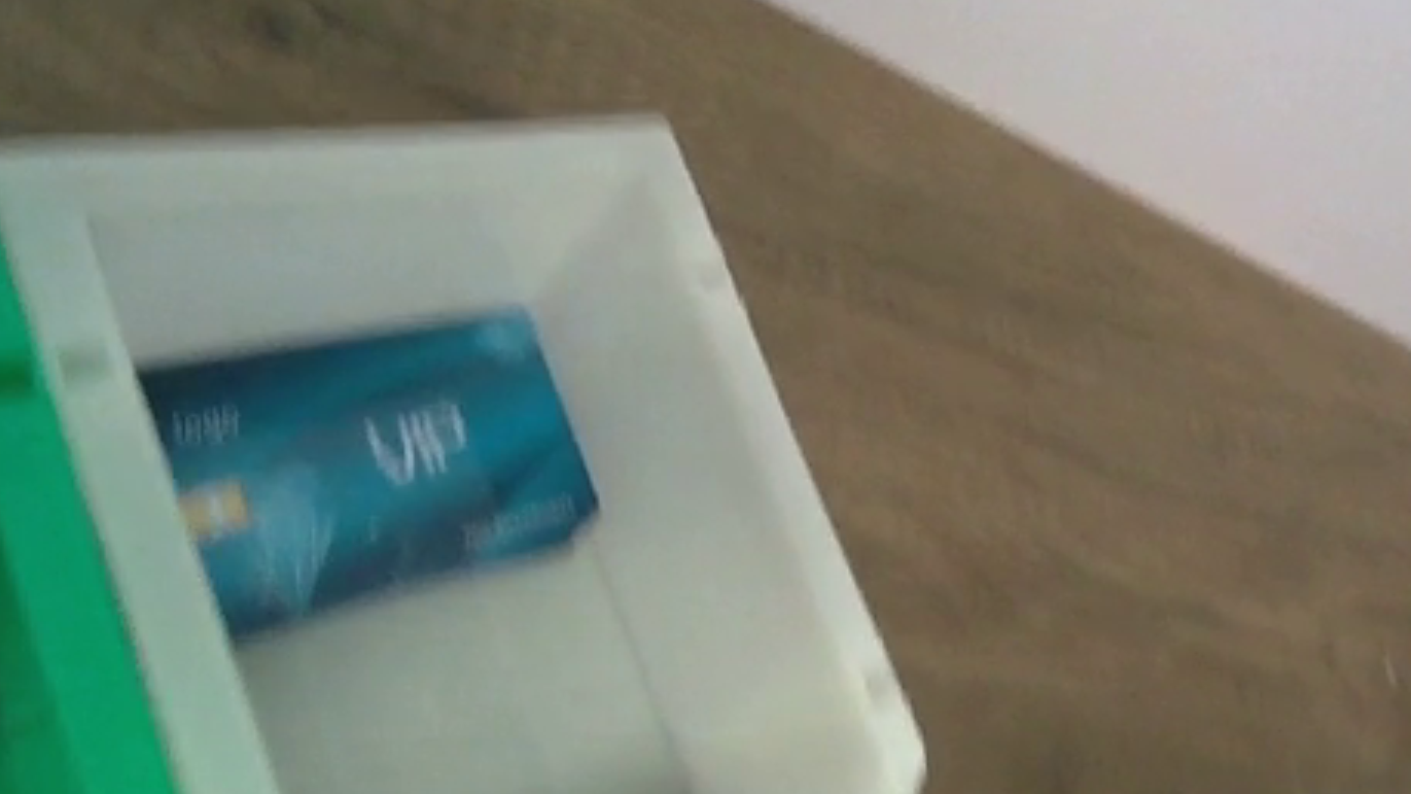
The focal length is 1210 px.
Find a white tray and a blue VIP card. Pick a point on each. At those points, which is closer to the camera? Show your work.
White tray: pixel (668, 705), depth ≈ 28.1 cm
Blue VIP card: pixel (347, 471), depth ≈ 24.9 cm
Compare the depths: 24.9 < 28.1
Closer: blue VIP card
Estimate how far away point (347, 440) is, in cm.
25.0
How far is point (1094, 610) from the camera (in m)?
0.39
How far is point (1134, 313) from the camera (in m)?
0.45
